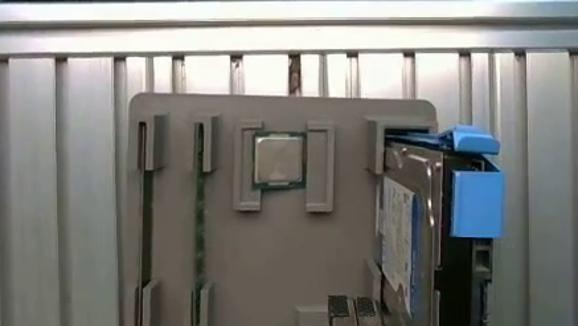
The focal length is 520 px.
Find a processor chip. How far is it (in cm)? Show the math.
Pixel: (279, 159)
Opposite edges: (279, 134), (279, 186)
Size in the image = 186 - 134 = 52 px
Actual size ≈ 3.4 cm
Depth = focal length × actual size / size in the image = 520 × 3.4 / 52 = 34.0 cm
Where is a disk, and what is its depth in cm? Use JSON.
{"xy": [425, 216], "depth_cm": 22.6}
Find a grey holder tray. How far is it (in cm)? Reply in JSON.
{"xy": [286, 276], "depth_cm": 35.4}
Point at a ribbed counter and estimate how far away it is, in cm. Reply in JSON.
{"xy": [21, 229], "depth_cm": 35.4}
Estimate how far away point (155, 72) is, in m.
0.36
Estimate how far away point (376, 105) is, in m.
0.36
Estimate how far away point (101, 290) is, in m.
0.36
